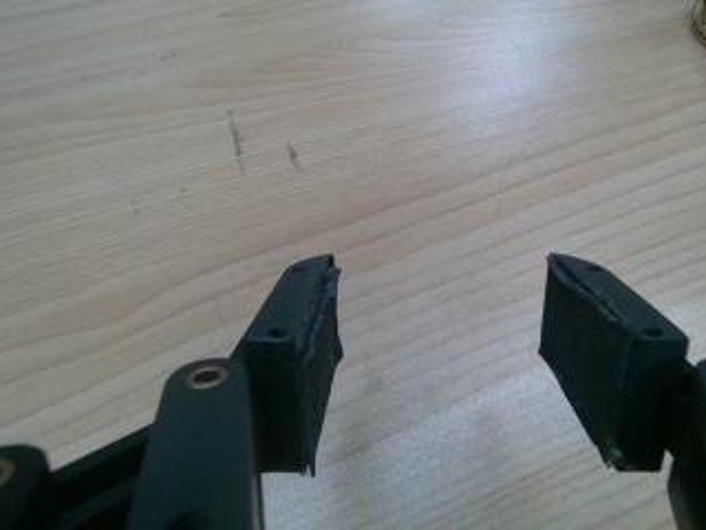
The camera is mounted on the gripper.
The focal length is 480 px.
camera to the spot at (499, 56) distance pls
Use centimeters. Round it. Approx. 22cm
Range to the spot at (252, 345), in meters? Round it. Approx. 0.08m
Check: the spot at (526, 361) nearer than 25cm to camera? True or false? True
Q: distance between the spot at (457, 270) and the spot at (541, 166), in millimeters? Approx. 60mm
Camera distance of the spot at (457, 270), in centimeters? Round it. Approx. 16cm
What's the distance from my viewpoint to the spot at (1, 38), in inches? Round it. Approx. 10in
